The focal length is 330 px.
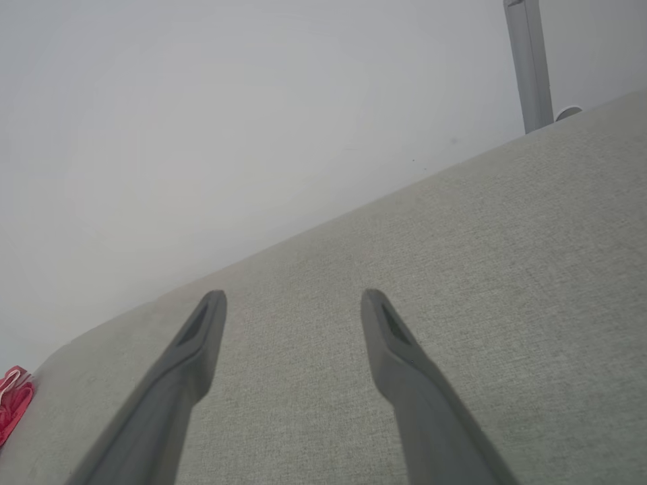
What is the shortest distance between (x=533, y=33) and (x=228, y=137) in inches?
18.23

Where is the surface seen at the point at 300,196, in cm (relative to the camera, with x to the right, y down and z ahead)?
(-4.0, -8.1, 58.5)

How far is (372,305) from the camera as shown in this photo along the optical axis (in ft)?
0.326

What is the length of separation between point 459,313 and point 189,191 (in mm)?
487

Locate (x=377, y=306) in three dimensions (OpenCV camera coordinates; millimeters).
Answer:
(15, 19, 99)

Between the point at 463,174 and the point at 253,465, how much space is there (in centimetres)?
33.1

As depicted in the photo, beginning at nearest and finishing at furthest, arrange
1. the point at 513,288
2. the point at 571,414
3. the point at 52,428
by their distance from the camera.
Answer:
the point at 571,414, the point at 513,288, the point at 52,428

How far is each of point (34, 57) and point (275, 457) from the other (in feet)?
2.029

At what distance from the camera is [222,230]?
61.6cm

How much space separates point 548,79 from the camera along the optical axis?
52.8 centimetres

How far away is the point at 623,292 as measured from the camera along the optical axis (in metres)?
0.202

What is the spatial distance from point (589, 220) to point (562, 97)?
1.352ft

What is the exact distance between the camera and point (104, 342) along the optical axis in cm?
49.0

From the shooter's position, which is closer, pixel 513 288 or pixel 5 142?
pixel 513 288

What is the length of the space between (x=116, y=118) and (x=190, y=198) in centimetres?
17.0

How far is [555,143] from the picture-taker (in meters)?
0.343

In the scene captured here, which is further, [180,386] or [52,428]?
[52,428]

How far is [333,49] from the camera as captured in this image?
18.50 inches

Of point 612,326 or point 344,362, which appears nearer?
point 612,326

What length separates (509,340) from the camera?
0.690 ft

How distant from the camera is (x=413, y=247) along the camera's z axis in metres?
0.313

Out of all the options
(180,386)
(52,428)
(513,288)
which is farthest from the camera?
(52,428)

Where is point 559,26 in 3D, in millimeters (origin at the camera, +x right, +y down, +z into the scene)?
(336, -309, 498)
